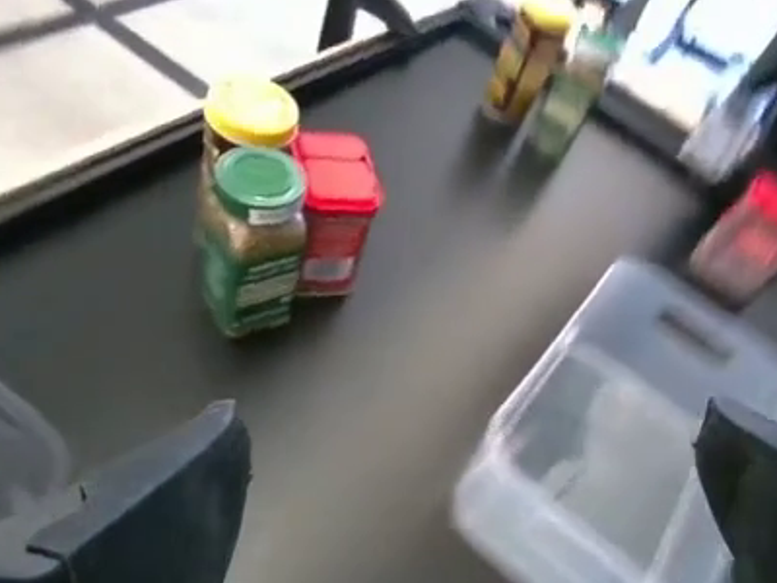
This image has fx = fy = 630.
Based on the photo, which is closer to the gripper's fingertips: the green-lidded or the yellow-lidded?
the green-lidded
Does the red-topped jar have to be pushed rightward to align with the gripper, assuming the gripper remains in place?
yes
The red-topped jar remains still. In the picture, must the yellow-lidded travel down or up to get to it?
down
Would a 0.1 metres forward shift leave the gripper's fingertips beyond the red-topped jar?
no
